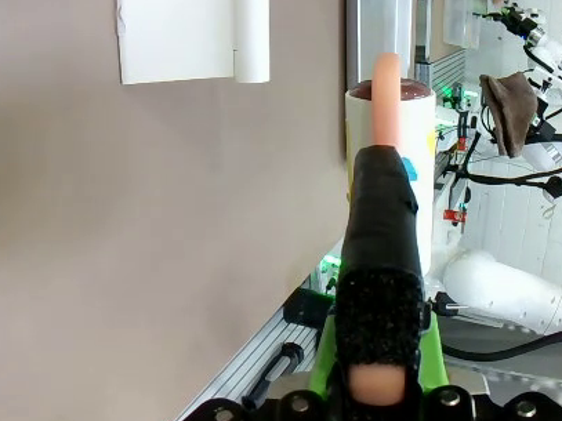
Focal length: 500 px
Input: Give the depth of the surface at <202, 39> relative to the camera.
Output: 35.1 cm.
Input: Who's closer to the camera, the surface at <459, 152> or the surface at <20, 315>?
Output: The surface at <20, 315>.
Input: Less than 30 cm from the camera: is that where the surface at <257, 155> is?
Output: No.
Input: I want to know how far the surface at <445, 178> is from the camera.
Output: 250.2 cm.
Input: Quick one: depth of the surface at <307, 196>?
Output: 68.9 cm.
